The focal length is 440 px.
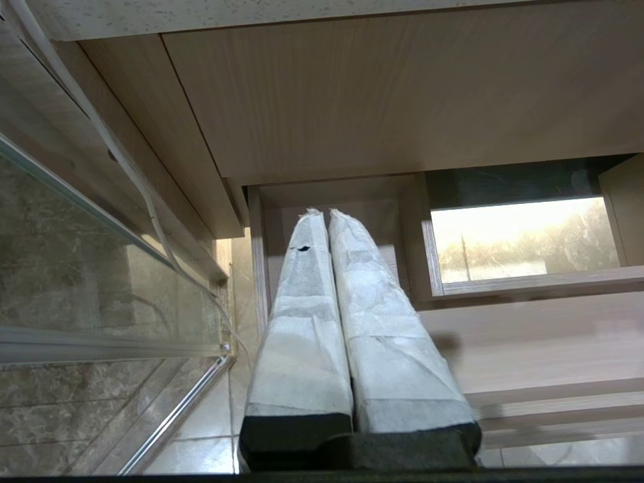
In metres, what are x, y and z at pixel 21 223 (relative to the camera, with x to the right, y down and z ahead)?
(-0.204, -0.012, 0.275)

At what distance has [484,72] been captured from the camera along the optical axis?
0.389m

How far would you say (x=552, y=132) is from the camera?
0.545 meters

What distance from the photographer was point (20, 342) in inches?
10.09

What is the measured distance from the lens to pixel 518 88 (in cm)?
42.4

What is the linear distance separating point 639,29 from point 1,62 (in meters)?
0.449

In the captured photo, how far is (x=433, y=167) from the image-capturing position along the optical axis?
0.628 m

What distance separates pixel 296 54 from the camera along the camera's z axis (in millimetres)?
331

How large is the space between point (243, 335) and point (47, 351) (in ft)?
2.393

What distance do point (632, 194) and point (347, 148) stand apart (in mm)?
573

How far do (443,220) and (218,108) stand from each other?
0.576 m

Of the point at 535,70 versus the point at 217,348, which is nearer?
the point at 535,70

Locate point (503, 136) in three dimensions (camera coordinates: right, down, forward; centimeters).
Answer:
(21.3, -12.5, 53.9)

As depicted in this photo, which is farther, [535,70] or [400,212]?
[400,212]

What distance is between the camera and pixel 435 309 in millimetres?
775

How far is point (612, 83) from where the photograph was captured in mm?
440

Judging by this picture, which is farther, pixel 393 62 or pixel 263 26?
pixel 393 62
